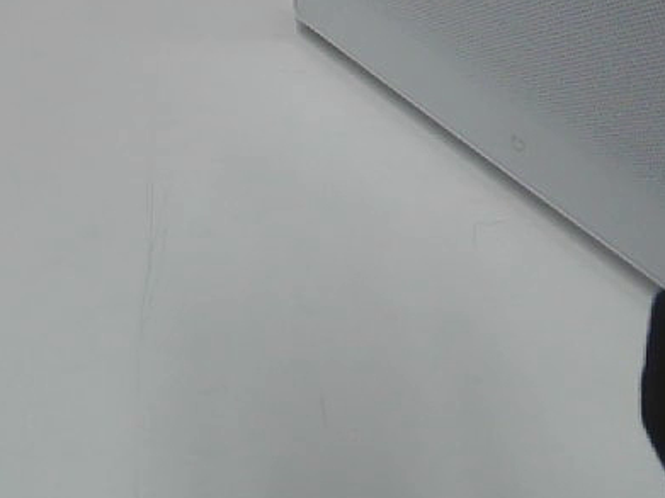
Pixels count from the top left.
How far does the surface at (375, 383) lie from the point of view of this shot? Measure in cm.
38.8 centimeters
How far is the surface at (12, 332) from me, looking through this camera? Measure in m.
0.396 meters
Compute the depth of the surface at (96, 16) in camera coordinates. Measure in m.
0.525 meters
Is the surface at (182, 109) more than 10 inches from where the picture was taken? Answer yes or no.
Yes
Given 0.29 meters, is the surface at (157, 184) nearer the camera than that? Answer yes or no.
No
